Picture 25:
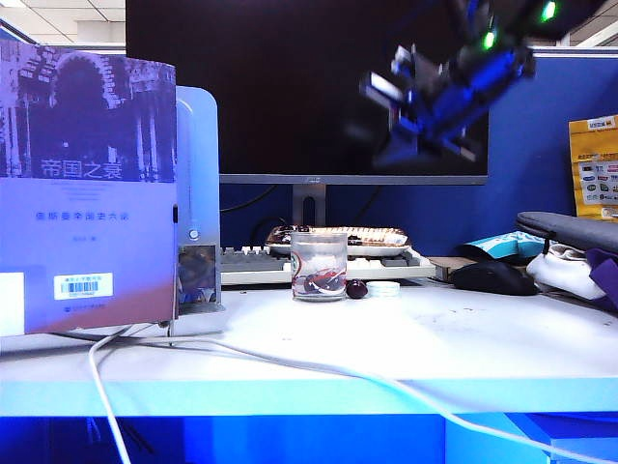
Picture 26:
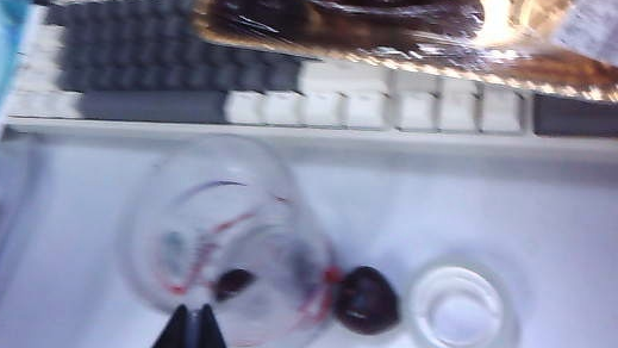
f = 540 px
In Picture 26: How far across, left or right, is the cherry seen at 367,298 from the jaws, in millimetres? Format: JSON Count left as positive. {"left_mm": -63}
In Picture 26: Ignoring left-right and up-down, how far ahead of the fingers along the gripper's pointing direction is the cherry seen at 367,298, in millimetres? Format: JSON {"value_mm": 103}
